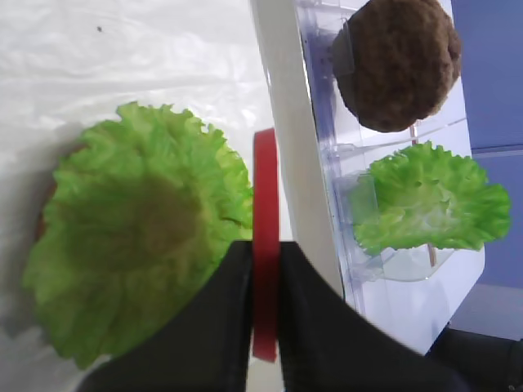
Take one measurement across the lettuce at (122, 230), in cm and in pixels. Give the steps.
True size ≈ 10.9 cm
Endpoints: (38, 318), (219, 130)
Size in pixels = √((219 − 38)² + (318 − 130)²) = 261 px
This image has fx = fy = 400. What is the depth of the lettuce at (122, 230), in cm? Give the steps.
Depth = focal length × true size ÷ size in pixels = 400 × 10.9 ÷ 261 = 16.7 cm
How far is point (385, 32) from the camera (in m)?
0.266
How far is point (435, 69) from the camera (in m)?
0.245
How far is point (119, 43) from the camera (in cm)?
19.1
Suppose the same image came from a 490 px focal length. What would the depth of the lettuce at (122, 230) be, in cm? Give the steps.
Depth = focal length × true size ÷ size in pixels = 490 × 10.9 ÷ 261 = 20.5 cm
